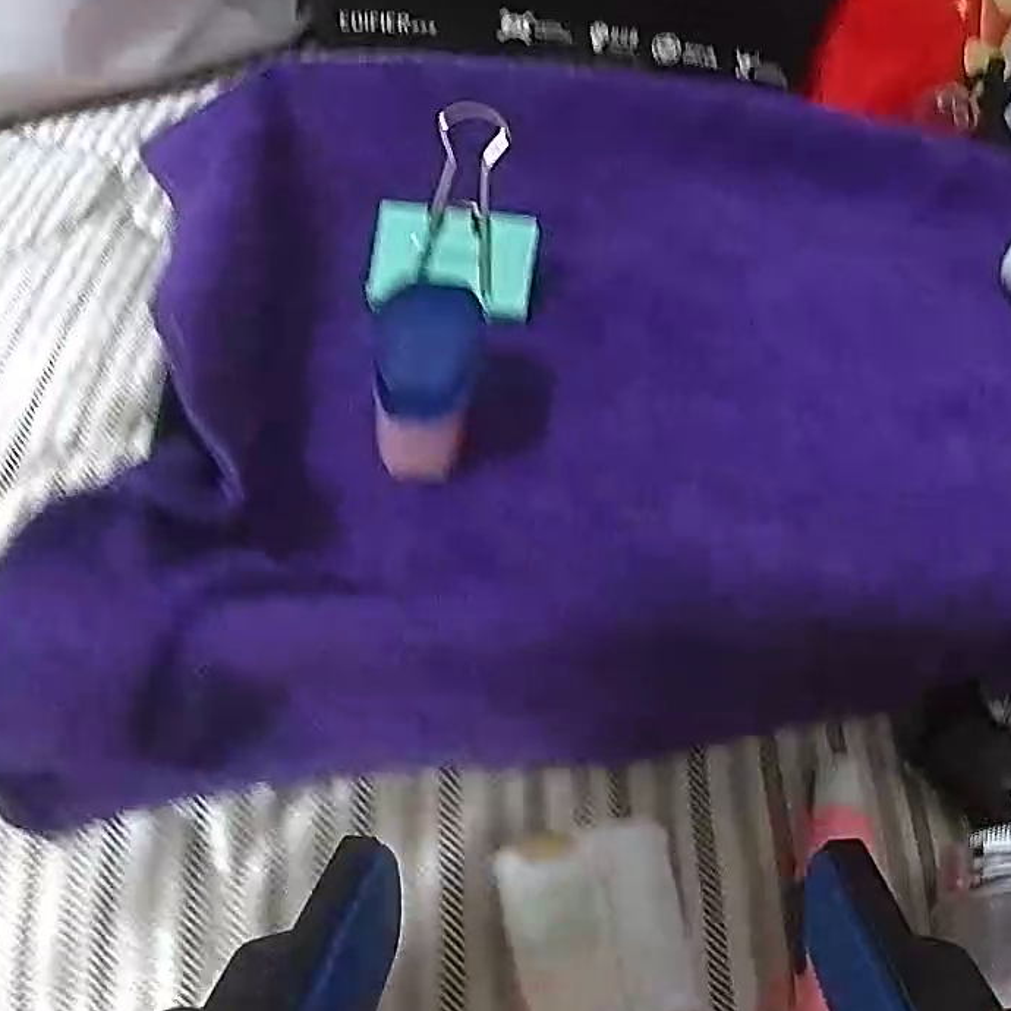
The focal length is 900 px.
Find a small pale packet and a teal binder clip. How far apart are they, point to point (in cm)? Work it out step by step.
Small pale packet: pixel (604, 938), depth ≈ 12.7 cm
Teal binder clip: pixel (457, 249), depth ≈ 21.5 cm
Gap in the image plane ≈ 14.7 cm
Depth gap = 21.5 − 12.7 = 8.8 cm
Straight-line distance = √(gap in the image plane² + depth gap²) = √(14.7² + 8.8²) = 17.1 cm
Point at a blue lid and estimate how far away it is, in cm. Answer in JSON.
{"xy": [424, 389], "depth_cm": 16.5}
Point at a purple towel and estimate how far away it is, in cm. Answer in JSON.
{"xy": [736, 491], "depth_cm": 20.8}
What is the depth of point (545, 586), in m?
0.18
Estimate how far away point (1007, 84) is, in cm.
30.7
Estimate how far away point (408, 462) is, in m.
0.18
